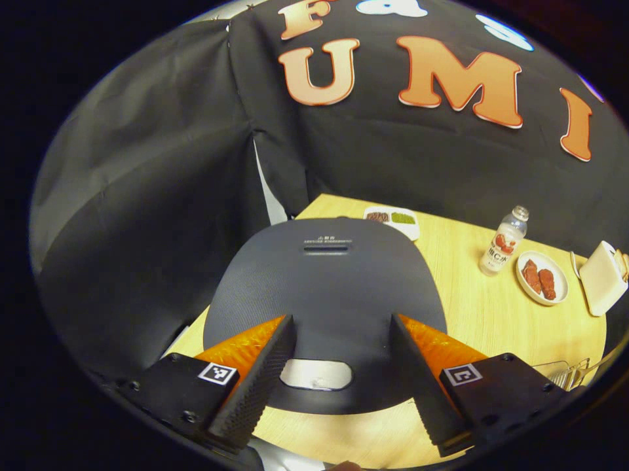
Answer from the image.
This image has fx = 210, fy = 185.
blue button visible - no
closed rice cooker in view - yes
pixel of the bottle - x=502, y=243
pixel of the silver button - x=316, y=374
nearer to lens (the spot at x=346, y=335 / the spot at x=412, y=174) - the spot at x=346, y=335
